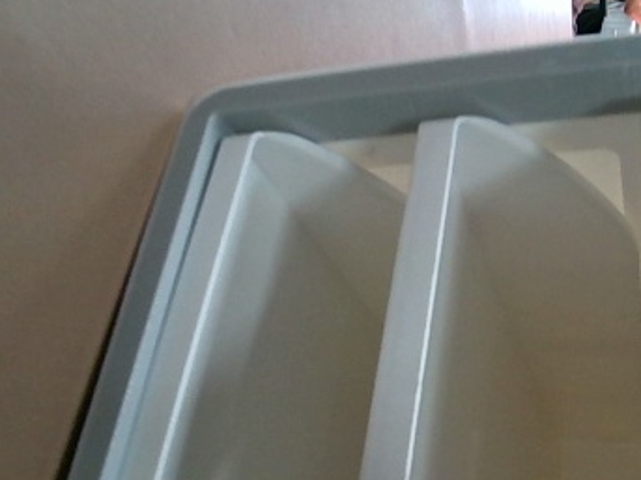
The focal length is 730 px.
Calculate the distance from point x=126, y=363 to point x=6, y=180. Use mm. My estimate is 55 mm.
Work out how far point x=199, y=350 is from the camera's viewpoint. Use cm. The depth is 20.7 cm.
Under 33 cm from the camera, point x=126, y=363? Yes
